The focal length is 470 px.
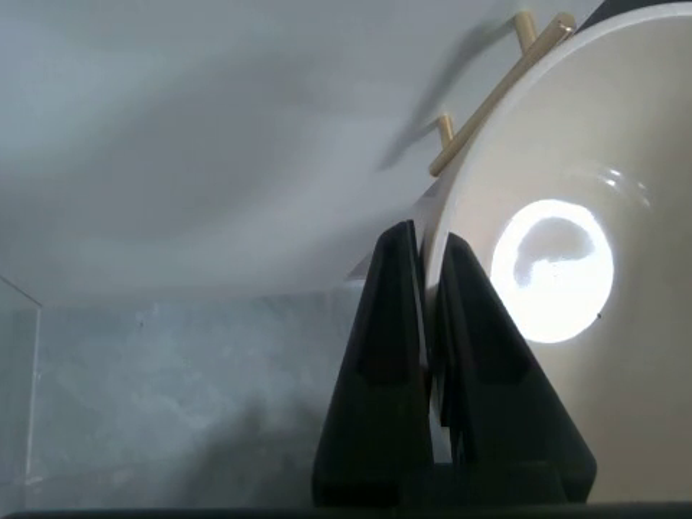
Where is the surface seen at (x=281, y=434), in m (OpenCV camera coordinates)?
(-0.096, 0.268, 0.729)

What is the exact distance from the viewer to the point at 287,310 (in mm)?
791

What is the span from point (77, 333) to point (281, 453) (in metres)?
0.335

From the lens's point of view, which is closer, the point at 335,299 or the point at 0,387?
the point at 0,387

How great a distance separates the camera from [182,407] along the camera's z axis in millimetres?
701

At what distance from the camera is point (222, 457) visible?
0.696m

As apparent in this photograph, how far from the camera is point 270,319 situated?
2.547ft

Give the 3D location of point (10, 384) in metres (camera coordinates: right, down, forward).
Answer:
(-0.402, 0.151, 0.601)

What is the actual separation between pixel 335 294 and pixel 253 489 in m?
0.327

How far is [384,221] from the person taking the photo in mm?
472

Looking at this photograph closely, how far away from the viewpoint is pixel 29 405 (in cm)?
64.4

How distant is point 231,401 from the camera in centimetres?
72.2

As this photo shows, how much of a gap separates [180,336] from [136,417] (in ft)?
0.405

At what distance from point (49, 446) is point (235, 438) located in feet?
0.767

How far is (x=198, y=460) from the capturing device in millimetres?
687

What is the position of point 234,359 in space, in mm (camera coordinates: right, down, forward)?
(-169, 154, 741)

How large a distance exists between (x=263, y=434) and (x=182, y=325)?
0.670 ft

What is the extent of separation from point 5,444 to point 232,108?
1.794 feet

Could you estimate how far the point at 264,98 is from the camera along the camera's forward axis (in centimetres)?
27.2
